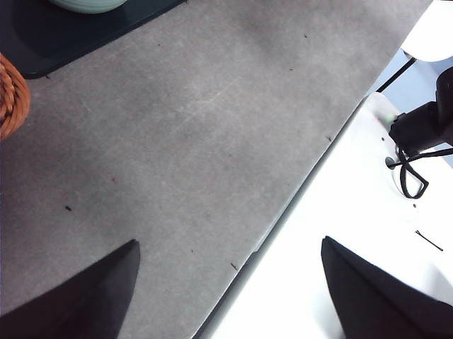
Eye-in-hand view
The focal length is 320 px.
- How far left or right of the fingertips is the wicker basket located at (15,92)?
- 14.7 centimetres to the left
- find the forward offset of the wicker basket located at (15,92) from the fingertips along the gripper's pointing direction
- 11.7 centimetres
